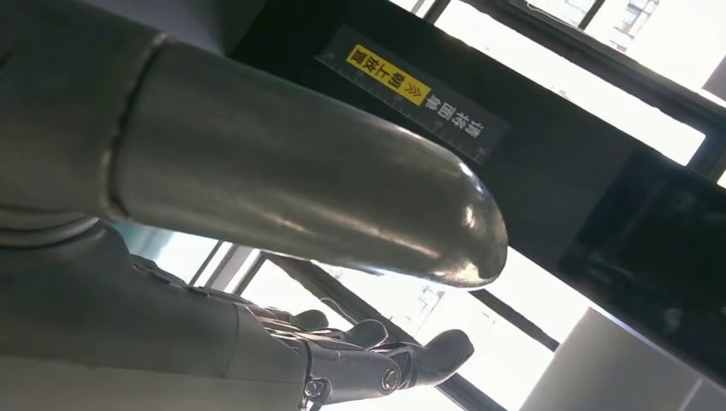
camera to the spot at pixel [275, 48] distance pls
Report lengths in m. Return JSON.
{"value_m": 0.386}

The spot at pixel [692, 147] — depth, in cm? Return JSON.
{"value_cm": 246.3}

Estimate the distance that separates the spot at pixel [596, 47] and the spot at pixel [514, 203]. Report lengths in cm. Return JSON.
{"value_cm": 298.9}

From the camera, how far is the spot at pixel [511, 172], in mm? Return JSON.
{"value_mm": 335}

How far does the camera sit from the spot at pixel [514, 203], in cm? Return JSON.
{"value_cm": 33.2}

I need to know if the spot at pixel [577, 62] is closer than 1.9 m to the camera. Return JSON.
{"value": false}

